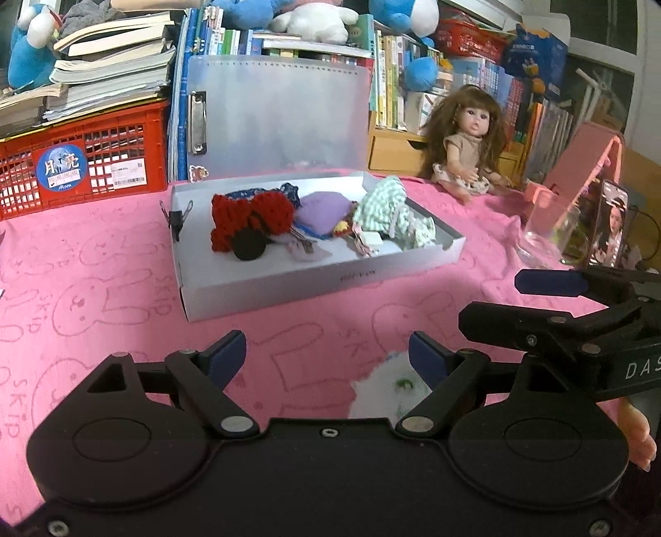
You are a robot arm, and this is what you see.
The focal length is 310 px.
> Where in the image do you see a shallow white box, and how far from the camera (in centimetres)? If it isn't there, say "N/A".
<288, 289>, 25 cm
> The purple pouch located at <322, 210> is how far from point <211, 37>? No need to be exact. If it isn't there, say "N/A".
34 cm.
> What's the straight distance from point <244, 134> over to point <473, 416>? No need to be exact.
49 cm.
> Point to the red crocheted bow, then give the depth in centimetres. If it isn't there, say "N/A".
<248, 215>, 29 cm
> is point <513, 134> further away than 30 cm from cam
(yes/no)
Yes.
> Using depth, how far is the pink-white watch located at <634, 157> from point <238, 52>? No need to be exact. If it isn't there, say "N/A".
N/A
